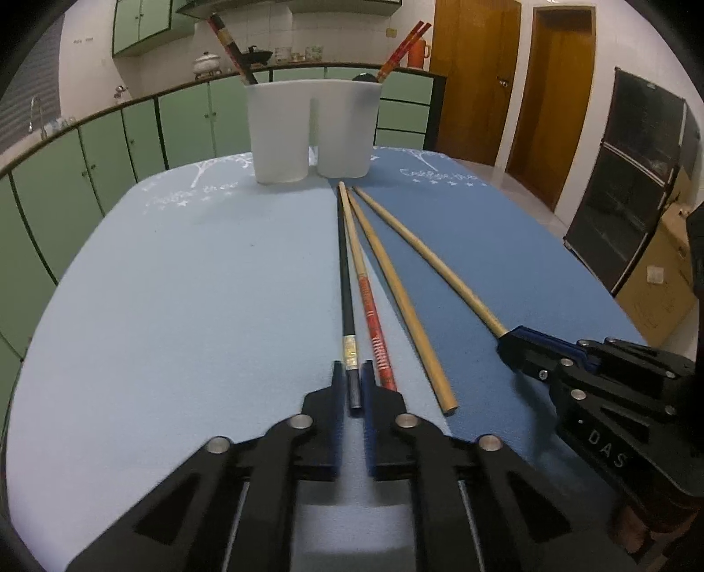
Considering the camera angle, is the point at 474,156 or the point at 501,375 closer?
the point at 501,375

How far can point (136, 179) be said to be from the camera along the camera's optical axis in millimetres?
1258

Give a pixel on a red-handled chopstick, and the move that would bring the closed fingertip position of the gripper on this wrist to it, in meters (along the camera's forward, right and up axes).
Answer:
[372, 317], offset (0.018, 0.012, 0.025)

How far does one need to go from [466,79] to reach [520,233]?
255.1 cm

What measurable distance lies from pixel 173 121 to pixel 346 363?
227.5 cm

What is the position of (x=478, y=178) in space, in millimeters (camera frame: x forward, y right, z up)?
(356, 197, 187)

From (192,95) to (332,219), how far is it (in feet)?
6.740

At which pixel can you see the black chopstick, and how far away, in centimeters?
[346, 282], 16.8 centimeters

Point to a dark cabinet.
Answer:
(634, 185)

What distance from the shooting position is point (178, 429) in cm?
9.8

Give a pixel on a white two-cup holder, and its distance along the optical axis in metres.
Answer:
(342,130), 0.258 metres

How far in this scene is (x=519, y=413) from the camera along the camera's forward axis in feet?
0.370

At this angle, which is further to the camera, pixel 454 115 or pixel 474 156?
pixel 474 156

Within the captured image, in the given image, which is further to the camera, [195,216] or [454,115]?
[454,115]

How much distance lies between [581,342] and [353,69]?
6.355ft

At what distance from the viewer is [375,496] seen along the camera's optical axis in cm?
8.8

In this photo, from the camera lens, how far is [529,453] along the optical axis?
9.6 cm

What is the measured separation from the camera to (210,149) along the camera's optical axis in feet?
5.278

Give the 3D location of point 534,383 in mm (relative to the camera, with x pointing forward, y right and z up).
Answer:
(125, 106, -49)

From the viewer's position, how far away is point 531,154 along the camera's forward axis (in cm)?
195.0

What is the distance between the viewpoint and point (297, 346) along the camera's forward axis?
138mm
